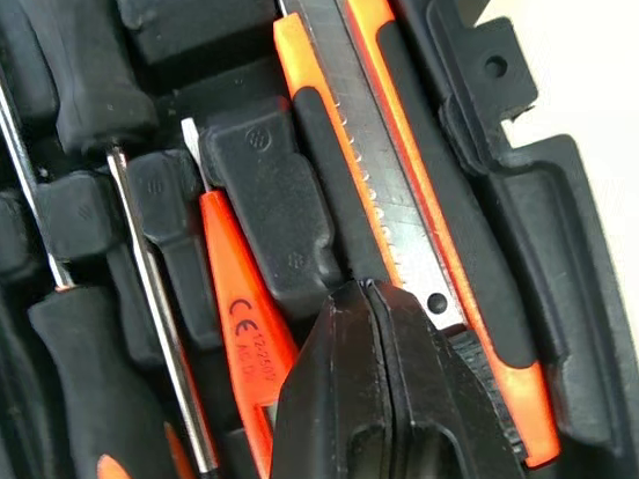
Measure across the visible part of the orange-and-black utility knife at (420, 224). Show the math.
Actual span ≈ 2.5 cm
Edge pixels: (376, 245), (476, 200)
Span in pixels = √((476 - 376)² + (245 - 200)²) = 110 px
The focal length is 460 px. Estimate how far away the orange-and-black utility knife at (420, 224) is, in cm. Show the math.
Depth = focal length × actual span / span in pixels = 460 × 2.5 / 110 = 10.5 cm
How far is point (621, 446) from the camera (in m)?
0.099
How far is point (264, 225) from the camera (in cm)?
10.6
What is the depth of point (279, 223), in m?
0.106
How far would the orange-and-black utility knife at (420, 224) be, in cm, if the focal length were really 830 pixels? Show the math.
Depth = focal length × actual span / span in pixels = 830 × 2.5 / 110 = 18.9 cm
